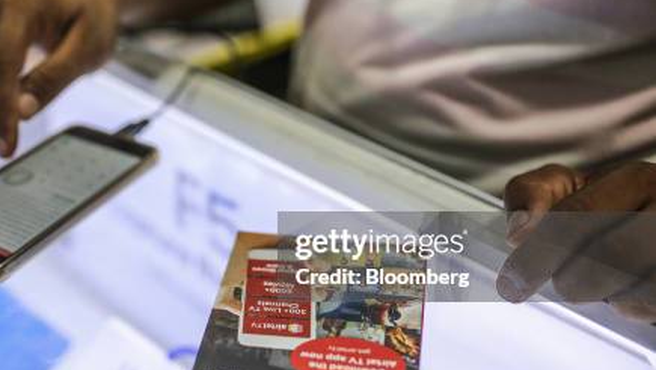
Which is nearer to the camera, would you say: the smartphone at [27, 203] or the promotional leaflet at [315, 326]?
The promotional leaflet.
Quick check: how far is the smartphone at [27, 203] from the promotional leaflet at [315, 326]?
17.8 cm.
